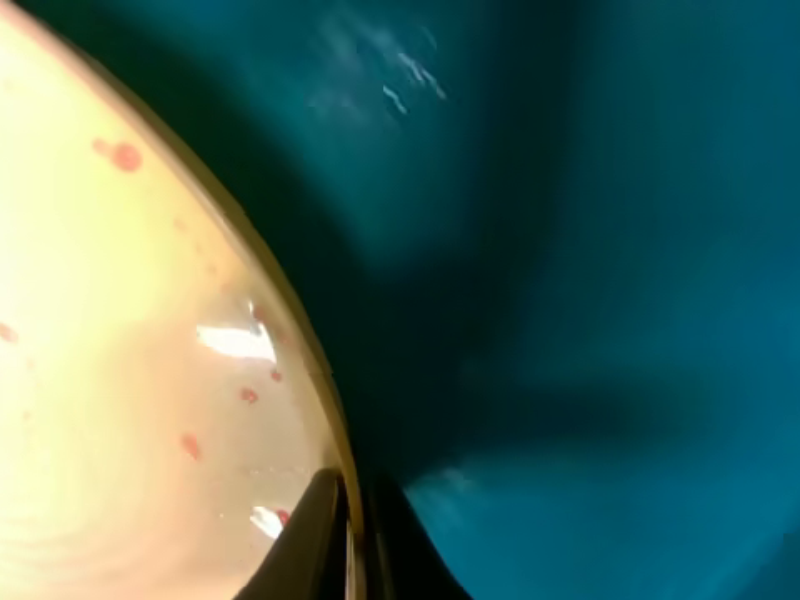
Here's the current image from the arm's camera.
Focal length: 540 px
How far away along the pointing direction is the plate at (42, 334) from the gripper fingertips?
0.007 metres
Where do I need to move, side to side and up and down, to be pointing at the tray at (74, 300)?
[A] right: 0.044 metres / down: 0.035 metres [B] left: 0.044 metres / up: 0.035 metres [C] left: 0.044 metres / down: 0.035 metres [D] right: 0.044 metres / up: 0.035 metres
B
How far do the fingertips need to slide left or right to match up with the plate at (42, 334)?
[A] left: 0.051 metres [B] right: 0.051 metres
A
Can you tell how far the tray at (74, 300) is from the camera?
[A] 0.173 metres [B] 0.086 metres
B
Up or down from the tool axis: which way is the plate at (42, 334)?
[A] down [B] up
B
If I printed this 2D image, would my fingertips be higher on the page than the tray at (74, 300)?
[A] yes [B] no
B
